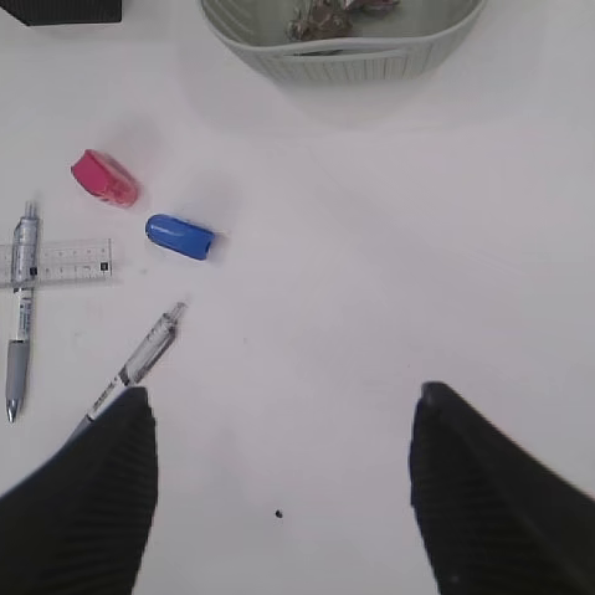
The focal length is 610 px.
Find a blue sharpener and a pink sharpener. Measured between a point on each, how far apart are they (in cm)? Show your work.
Blue sharpener: at (172, 232), depth ≈ 36.9 cm
Pink sharpener: at (104, 179), depth ≈ 37.7 cm
Offset in the image plane ≈ 5.4 cm
Depth offset = 37.7 − 36.9 = 0.8 cm
Distance = √(offset in the image plane² + depth offset²) = √(5.4² + 0.8²) = 5.5 cm
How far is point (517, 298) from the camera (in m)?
0.371
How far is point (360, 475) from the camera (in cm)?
38.3
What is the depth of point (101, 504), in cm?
8.8
